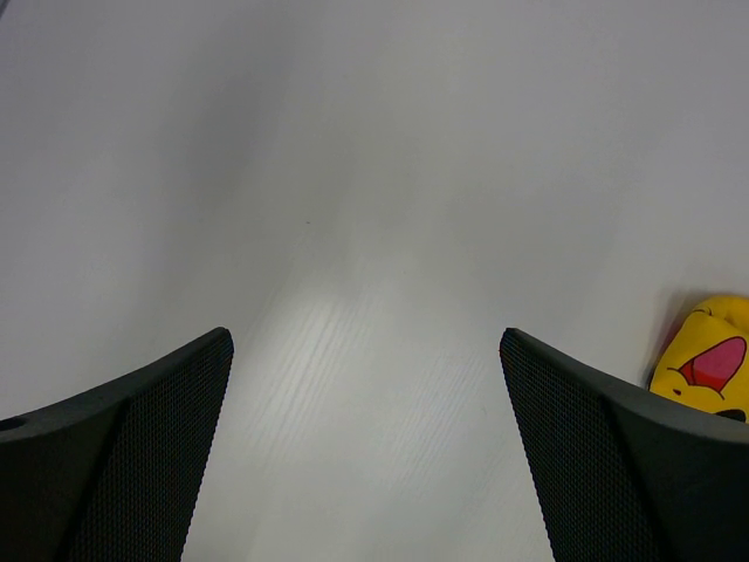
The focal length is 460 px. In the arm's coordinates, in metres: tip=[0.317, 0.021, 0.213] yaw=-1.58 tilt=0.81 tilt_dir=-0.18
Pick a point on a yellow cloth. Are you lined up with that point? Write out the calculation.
Yellow cloth: pixel (700, 374)
Spot straight below the gripper: (320, 285)
Error right in the picture ≈ 0.315 m
Error up in the picture ≈ -0.076 m
Picture right, in the arm's axes = (cos(yaw), sin(yaw)) = (cos(-1.58), sin(-1.58)) = (-0.009, -1.000)
Picture up, in the arm's axes = (-sin(yaw), cos(yaw)) = (1.000, -0.009)
Move = error right · picture right + error up · picture up = 0.315 · (-0.009, -1.000) + (-0.076) · (1.000, -0.009) = (-0.079, -0.314) m
New position = tip + move = (0.317, 0.021) + (-0.079, -0.314) = (0.238, -0.293) m
Length of the move = √((-0.079)² + (-0.314)²) = 0.324 m
Lined up (within 0.02 m)? 0.324 ≥ 0.02, so no
